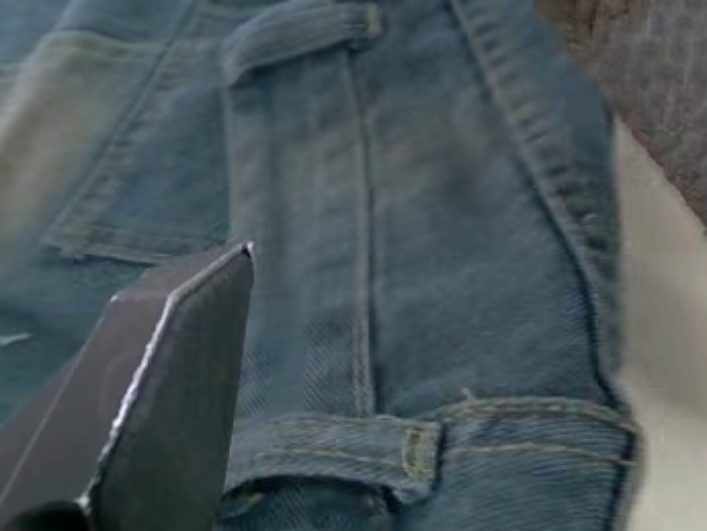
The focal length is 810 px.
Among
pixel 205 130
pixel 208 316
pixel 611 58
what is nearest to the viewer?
pixel 208 316

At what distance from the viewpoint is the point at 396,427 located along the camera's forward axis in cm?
15.7

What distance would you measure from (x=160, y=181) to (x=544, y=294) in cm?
12.3

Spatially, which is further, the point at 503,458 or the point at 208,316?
the point at 503,458

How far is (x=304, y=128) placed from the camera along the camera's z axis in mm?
231

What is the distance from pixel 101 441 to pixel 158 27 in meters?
0.254

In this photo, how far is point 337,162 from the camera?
0.218 m

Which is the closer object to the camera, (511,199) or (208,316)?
(208,316)

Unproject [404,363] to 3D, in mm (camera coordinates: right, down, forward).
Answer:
(11, 20, 167)

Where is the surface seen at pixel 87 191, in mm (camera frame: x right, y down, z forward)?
(-78, -22, 246)

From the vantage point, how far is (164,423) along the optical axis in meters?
0.072

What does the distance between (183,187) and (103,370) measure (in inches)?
6.67

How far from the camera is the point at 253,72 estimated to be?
0.810ft

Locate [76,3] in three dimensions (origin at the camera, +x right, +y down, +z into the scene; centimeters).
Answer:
(-10.4, -10.0, 31.1)

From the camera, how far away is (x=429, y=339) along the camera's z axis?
169 millimetres

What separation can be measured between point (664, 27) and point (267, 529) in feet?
0.372

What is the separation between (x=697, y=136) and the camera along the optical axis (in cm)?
12.7

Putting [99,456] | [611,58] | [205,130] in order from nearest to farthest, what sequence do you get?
[99,456], [611,58], [205,130]

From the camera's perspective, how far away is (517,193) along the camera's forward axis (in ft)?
0.623

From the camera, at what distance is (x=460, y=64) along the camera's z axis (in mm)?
226

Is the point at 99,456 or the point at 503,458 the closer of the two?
the point at 99,456

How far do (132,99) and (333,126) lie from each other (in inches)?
3.14
